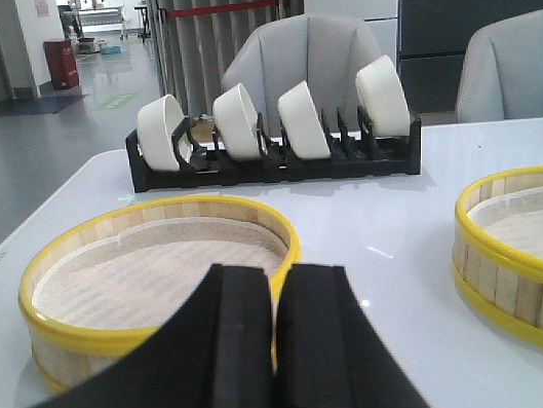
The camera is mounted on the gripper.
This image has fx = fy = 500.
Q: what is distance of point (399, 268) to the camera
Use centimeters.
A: I'd say 48.2 cm.
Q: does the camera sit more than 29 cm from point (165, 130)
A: yep
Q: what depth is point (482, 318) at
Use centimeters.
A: Point (482, 318) sits about 40.5 cm away.
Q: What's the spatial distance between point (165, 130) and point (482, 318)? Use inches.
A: Just about 18.1 in.
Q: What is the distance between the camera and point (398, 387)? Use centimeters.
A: Its depth is about 7.8 cm.
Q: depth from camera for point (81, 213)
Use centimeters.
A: Its depth is about 66.6 cm.
